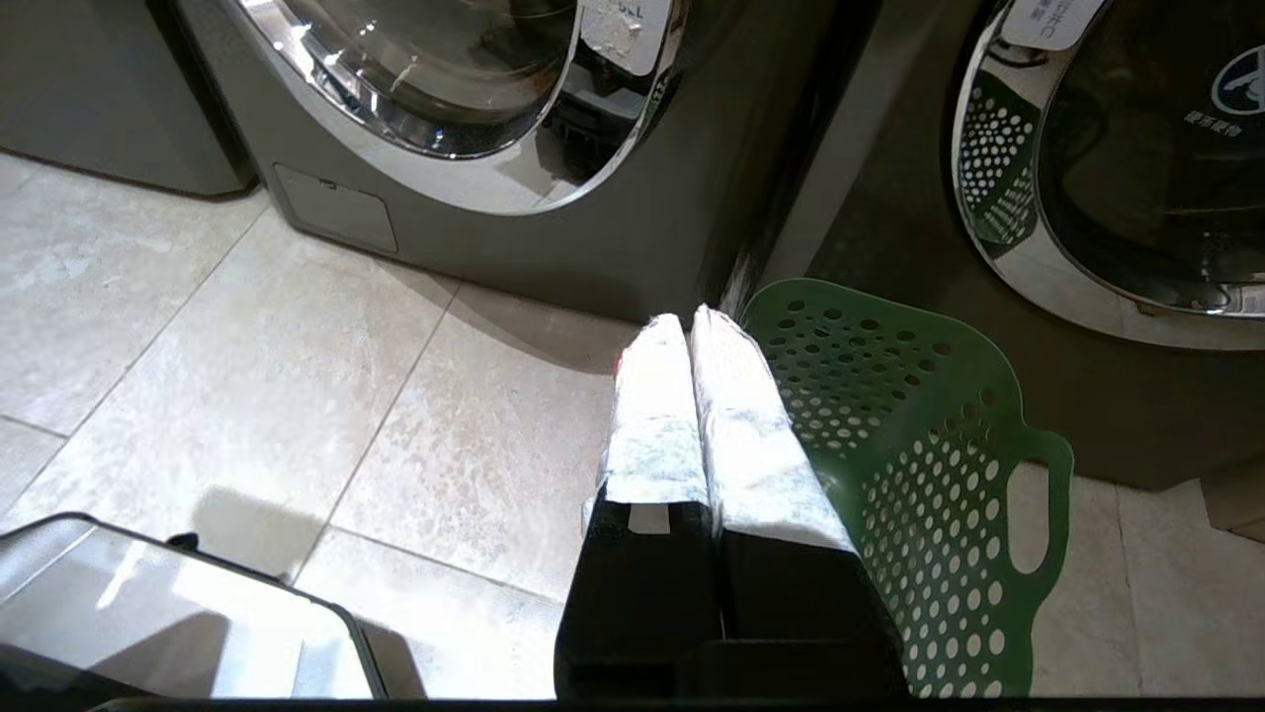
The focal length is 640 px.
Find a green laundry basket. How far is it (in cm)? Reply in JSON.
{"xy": [897, 387], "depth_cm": 71.5}
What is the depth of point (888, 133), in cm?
57.6
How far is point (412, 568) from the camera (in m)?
0.73
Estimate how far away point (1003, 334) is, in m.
0.70
